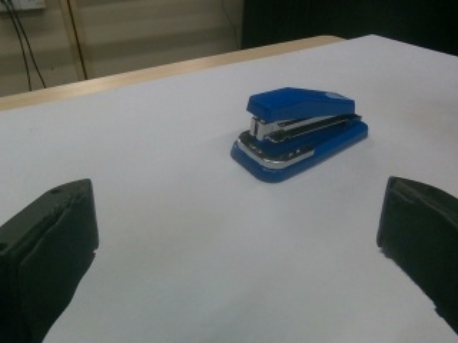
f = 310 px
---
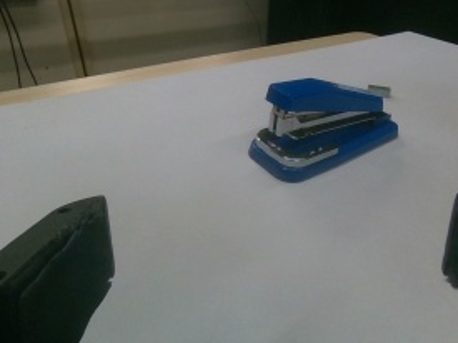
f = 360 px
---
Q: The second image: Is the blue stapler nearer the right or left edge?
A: right
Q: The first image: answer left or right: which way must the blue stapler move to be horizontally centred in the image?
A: left
